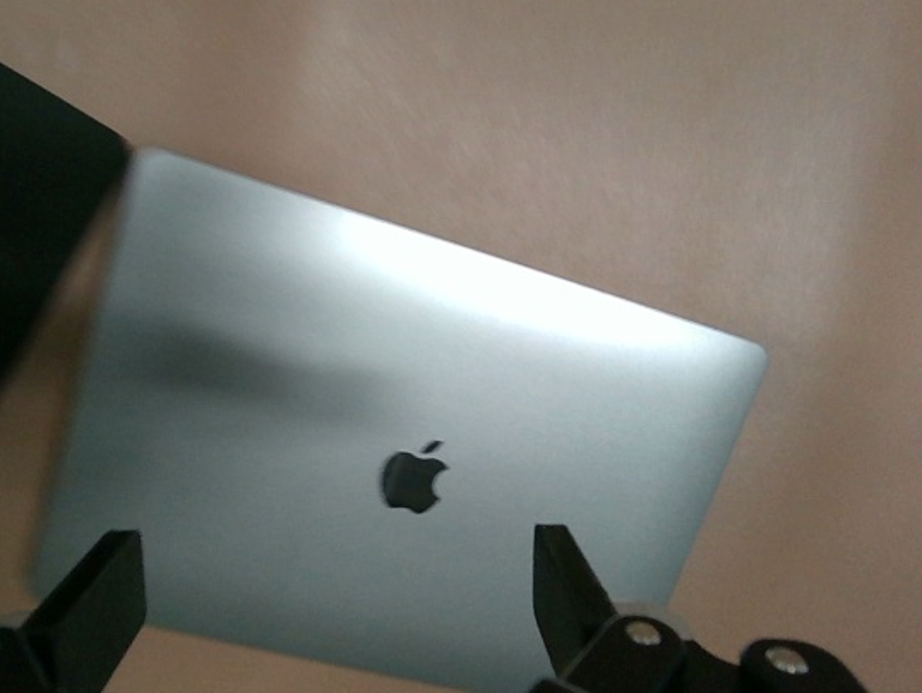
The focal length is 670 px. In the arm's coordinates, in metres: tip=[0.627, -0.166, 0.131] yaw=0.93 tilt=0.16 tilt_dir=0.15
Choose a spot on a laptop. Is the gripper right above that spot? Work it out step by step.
Laptop: at (338, 409)
Going straight down, the gripper lands at: (326, 369)
Offset right in the image ~ 0.005 m
Offset up in the image ~ -0.019 m
Image right, in the arm's axes = (cos(yaw), sin(yaw)) = (cos(0.93), sin(0.93)) = (0.598, 0.802)
Image up, in the arm's axes = (-sin(yaw), cos(yaw)) = (-0.802, 0.598)
Move = offset right * image right + offset up * image up = 0.005 * (0.598, 0.802) + (-0.019) * (-0.802, 0.598) = (0.018, -0.007) m
Target = tip + move = (0.627, -0.166) + (0.018, -0.007) = (0.645, -0.173) m
Distance to move = sqrt(0.018**2 + (-0.007)**2) = 0.019 m
Lined up (within 0.02 m)? 0.019 < 0.02, so yes
